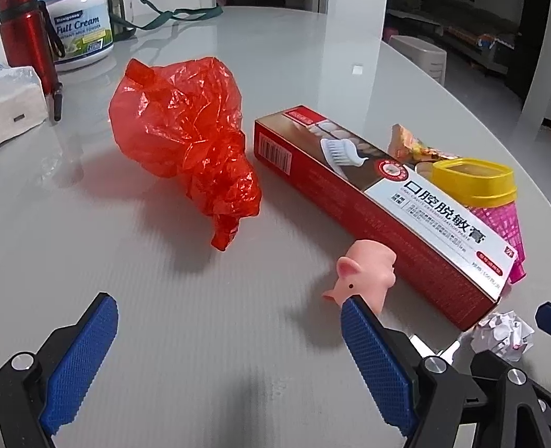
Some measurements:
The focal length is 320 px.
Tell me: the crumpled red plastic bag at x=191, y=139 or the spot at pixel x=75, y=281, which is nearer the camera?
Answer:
the spot at pixel x=75, y=281
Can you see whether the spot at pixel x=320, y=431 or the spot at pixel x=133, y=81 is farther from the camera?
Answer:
the spot at pixel x=133, y=81
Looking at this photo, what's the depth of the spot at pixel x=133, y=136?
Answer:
about 20 cm
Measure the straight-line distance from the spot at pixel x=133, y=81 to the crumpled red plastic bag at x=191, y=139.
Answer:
about 7 cm
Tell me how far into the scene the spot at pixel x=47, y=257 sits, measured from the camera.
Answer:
about 18 cm
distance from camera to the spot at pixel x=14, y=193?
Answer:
about 21 cm
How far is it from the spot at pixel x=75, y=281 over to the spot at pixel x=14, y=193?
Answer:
about 13 cm
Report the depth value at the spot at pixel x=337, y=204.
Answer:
about 21 cm
